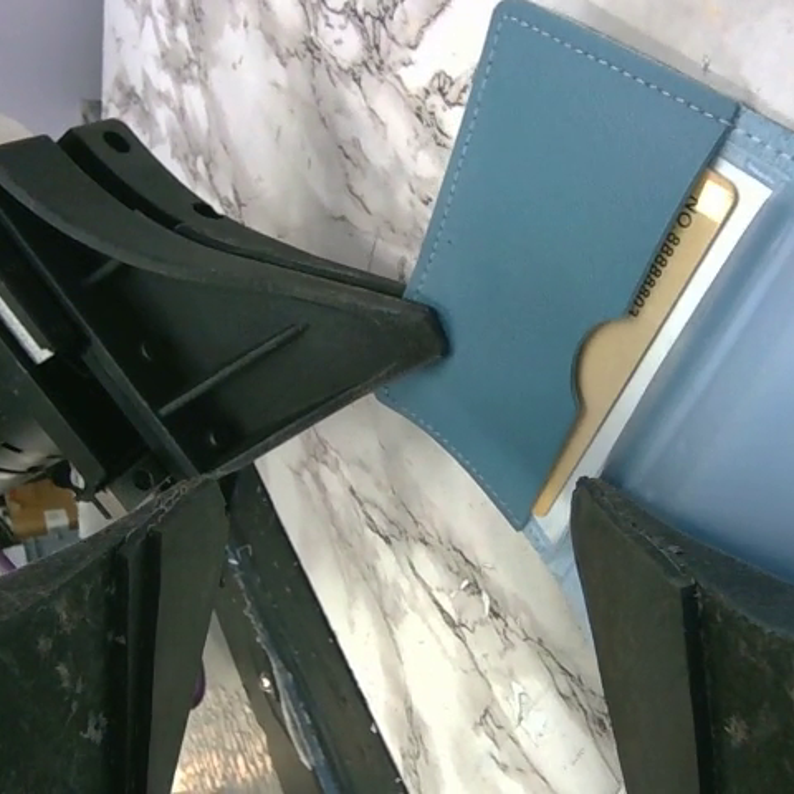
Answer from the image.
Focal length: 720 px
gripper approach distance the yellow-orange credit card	1.7 cm.
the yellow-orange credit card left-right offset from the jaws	4.3 cm right.
